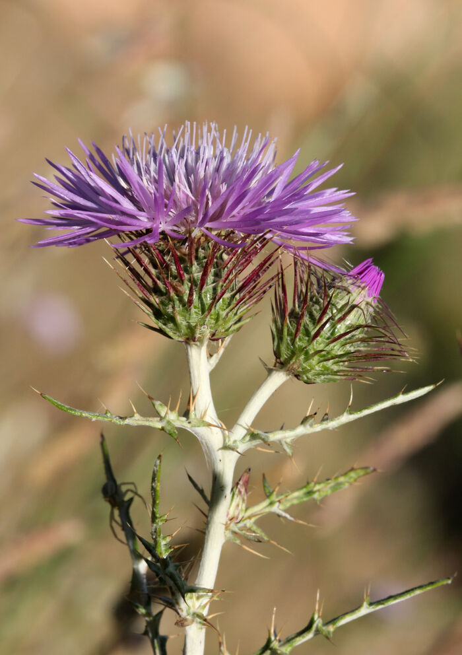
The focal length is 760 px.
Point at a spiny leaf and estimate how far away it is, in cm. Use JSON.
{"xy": [323, 424], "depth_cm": 8.9}
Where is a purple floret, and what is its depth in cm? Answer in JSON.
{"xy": [193, 194], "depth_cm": 9.5}
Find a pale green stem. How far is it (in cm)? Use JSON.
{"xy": [257, 403], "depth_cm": 9.4}
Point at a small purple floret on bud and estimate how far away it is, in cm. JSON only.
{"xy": [369, 278], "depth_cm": 9.7}
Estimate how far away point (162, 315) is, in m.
0.09
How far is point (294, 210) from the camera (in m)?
0.09
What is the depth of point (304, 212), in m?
0.09
